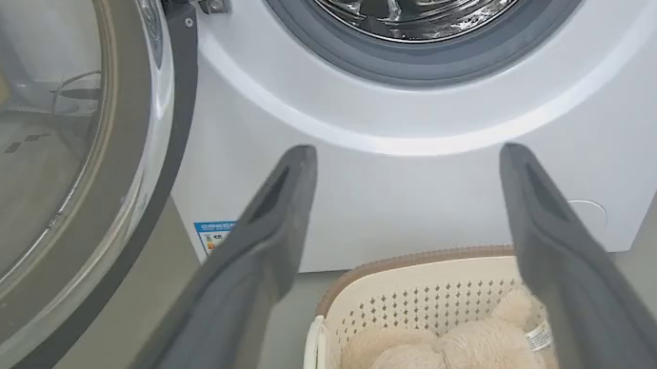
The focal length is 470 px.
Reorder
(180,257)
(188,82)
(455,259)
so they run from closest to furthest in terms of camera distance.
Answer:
(188,82)
(455,259)
(180,257)

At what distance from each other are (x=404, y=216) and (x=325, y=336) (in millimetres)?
184

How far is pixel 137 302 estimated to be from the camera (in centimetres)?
73.9

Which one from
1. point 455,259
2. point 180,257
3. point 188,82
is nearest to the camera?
point 188,82

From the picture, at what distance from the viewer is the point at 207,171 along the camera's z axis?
1.876 ft

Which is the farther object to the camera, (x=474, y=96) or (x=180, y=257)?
(x=180, y=257)

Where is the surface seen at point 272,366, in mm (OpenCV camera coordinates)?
(-66, 225, 624)

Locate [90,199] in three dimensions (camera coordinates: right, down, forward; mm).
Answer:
(-158, 8, 347)

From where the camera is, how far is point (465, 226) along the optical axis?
0.607 meters

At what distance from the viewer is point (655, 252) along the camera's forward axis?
0.656 m

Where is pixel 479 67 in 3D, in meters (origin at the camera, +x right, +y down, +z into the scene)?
(0.159, -0.124, 0.469)

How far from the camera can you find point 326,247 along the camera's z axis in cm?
64.7

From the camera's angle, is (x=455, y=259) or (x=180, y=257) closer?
(x=455, y=259)

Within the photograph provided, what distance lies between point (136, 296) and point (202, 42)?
0.438m

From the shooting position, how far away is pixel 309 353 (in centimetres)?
44.2

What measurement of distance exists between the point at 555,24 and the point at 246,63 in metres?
0.322

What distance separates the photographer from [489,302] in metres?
0.538

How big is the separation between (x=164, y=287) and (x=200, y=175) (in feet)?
0.828

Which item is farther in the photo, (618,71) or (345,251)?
(345,251)

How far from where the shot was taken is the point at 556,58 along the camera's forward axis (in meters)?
0.452

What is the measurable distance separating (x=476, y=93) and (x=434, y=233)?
0.692 ft

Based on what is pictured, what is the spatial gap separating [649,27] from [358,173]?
35.6 cm

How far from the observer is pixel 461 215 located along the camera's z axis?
59.2 centimetres
